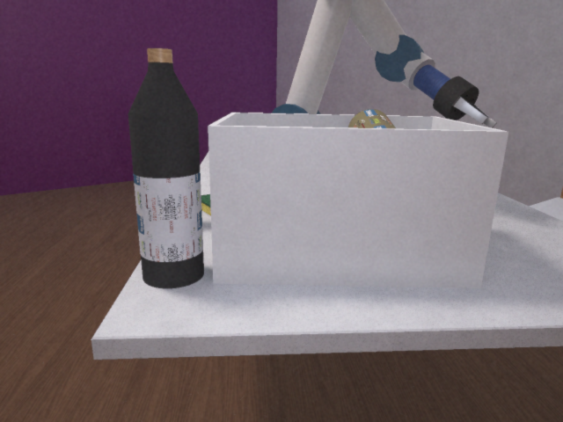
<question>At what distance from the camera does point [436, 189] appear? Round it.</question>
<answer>The camera is 54 cm from point [436, 189].</answer>
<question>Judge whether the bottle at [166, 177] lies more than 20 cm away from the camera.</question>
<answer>yes</answer>
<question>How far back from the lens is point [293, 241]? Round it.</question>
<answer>Approximately 57 cm.</answer>
